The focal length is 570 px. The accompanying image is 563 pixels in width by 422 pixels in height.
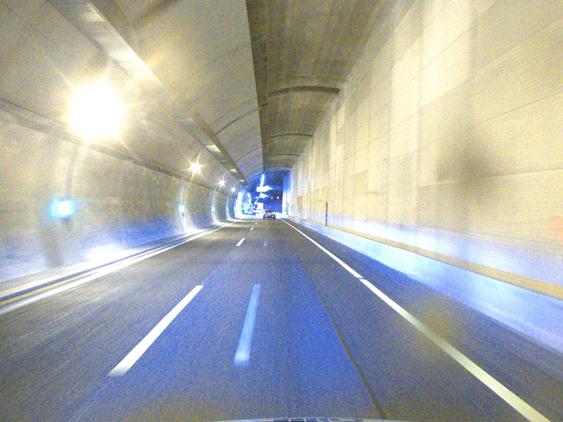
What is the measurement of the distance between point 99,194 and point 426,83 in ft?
34.0

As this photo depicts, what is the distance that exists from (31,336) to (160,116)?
15584 mm

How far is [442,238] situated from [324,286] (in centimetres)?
377

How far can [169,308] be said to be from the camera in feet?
28.5

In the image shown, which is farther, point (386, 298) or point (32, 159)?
point (32, 159)

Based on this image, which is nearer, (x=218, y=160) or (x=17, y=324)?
(x=17, y=324)

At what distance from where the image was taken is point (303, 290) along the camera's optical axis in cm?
1052

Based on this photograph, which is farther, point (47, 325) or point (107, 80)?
point (107, 80)

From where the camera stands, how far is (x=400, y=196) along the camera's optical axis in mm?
17687

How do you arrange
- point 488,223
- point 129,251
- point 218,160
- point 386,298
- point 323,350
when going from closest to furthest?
point 323,350, point 386,298, point 488,223, point 129,251, point 218,160

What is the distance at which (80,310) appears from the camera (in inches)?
332

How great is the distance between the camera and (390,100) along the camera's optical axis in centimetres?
1961

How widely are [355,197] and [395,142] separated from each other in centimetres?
860

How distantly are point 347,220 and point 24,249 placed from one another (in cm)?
1961

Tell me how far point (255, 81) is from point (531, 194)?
64.2 ft

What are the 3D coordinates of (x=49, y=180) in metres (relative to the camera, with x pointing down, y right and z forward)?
(-0.70, -5.61, 13.80)

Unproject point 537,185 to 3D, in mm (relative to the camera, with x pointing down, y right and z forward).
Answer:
(-368, 3865, 8514)

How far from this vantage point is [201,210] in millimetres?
44333

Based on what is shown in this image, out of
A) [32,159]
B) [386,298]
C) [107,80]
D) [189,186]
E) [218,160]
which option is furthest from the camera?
[218,160]

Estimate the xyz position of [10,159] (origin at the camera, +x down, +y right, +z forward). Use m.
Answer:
(-1.00, -5.53, 11.65)

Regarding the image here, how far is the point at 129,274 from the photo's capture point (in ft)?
42.9

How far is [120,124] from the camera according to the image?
17.9 meters

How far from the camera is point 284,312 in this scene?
331 inches
